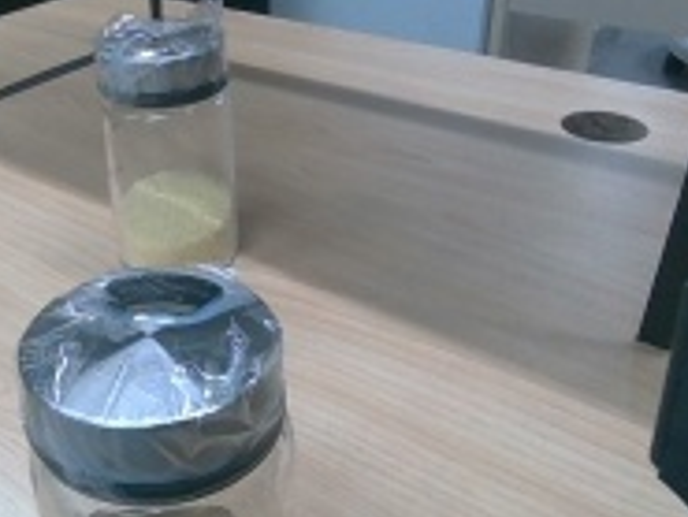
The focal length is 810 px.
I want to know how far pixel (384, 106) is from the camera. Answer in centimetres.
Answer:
59.2
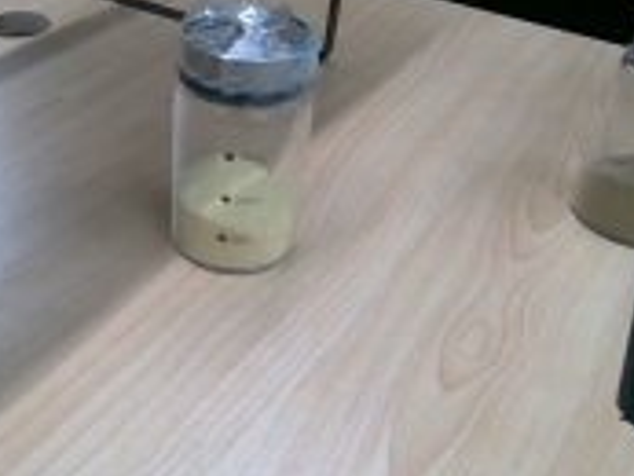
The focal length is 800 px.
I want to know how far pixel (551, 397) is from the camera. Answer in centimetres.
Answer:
36.2
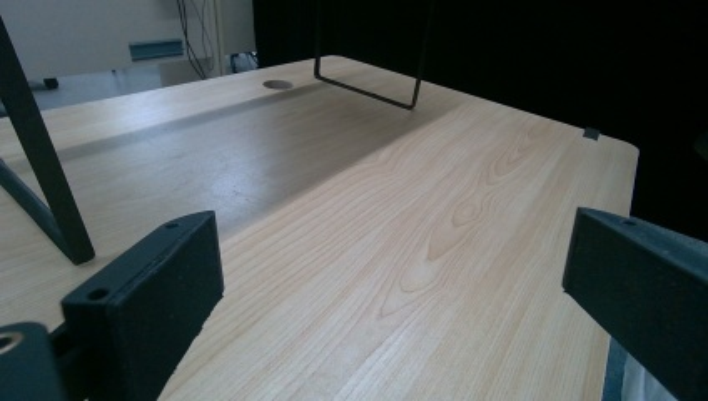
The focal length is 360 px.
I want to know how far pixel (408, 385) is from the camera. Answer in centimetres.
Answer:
21.6
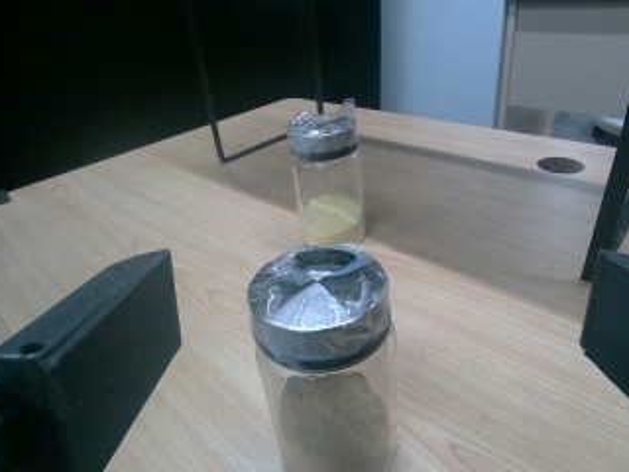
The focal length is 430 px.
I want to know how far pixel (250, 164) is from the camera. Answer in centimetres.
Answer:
62.5
